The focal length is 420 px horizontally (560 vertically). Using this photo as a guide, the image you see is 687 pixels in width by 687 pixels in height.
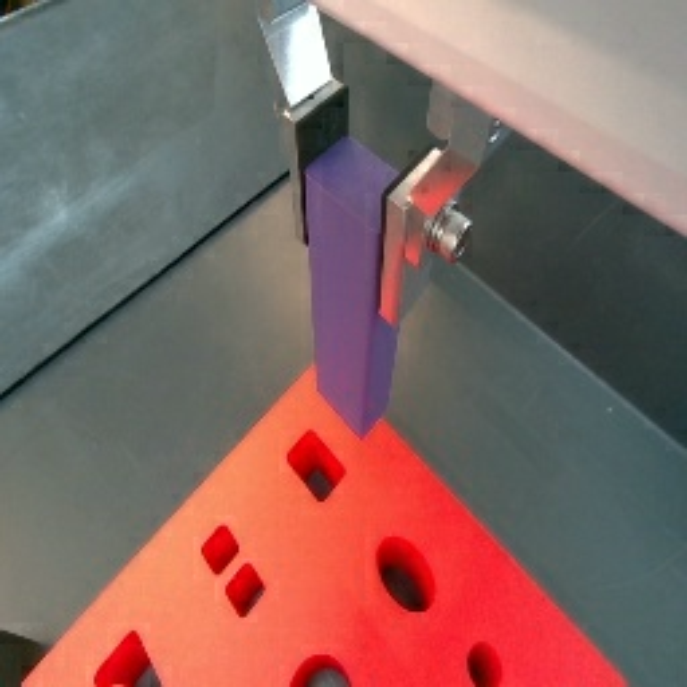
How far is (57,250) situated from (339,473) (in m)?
0.305

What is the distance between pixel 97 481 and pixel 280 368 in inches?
6.22

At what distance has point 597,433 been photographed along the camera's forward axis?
1.073 ft

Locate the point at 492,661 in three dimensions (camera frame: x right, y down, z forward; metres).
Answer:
(0.085, 0.130, 0.225)

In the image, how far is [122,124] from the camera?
0.406m

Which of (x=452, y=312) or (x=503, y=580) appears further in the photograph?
(x=452, y=312)

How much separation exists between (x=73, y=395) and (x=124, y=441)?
6.5cm

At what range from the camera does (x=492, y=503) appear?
1.006 feet

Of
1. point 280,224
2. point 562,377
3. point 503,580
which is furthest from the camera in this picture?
point 280,224

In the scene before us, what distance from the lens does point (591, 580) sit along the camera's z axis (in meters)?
0.280

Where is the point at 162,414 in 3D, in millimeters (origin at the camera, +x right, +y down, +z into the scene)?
(-146, 45, 351)

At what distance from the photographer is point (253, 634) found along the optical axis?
229 mm

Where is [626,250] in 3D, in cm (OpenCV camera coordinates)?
(21.2, -5.1, 30.2)

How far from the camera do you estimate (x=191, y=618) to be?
23.4cm

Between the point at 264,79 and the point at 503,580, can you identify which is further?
the point at 264,79

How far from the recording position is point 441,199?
116 mm

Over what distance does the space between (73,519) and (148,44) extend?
34.1 cm

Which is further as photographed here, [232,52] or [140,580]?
[232,52]

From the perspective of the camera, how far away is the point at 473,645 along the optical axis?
22.4 centimetres

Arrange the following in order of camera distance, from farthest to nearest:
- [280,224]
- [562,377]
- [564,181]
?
[280,224] > [562,377] > [564,181]

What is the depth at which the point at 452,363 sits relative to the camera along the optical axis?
14.25 inches

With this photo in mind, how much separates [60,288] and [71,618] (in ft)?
0.712

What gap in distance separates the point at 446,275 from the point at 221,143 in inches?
10.21
